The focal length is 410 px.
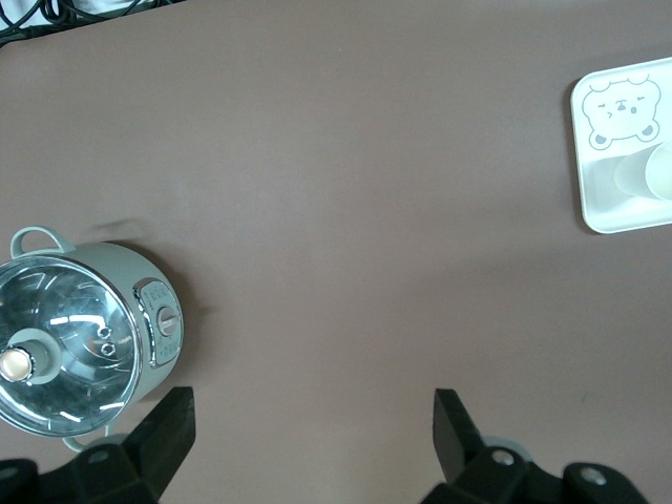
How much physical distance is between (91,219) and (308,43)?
0.424 m

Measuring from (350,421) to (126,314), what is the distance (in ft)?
1.201

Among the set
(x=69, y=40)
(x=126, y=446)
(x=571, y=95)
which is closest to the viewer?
(x=126, y=446)

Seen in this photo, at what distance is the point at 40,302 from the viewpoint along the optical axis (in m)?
0.555

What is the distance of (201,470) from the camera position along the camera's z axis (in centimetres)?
67.0

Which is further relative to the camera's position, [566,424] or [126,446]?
[566,424]

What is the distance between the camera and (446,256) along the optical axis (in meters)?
0.599

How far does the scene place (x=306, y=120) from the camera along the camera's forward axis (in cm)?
58.9

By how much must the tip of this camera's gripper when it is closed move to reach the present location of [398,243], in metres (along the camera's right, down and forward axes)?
(0.098, -0.082, 0.437)

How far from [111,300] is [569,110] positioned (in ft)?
2.242

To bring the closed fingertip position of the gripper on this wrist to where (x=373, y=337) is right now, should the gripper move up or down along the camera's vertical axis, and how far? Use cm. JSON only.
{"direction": "down", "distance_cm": 6.1}

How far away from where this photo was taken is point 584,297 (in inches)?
23.33

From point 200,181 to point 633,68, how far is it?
0.628m

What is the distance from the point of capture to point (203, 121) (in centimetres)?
59.9

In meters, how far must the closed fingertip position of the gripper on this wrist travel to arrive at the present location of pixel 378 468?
0.562

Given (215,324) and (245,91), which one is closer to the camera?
(245,91)

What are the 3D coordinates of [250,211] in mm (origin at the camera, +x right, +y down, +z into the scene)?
(-133, -68, 611)

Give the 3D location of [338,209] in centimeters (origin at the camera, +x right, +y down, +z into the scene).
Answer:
(-0.1, -6.9, 60.2)

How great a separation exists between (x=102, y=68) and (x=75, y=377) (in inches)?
17.58

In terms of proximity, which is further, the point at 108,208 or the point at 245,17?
the point at 108,208

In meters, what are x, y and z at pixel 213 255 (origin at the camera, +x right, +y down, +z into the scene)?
(-0.193, -0.001, 0.623)

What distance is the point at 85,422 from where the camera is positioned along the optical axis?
1.760 feet

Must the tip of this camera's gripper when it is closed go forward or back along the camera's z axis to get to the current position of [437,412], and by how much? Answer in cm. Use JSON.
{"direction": "back", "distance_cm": 2.2}

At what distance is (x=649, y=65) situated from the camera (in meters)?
0.547

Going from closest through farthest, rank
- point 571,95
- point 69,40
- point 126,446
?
point 126,446
point 571,95
point 69,40

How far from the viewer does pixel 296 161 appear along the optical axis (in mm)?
597

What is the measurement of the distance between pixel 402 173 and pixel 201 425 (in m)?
0.512
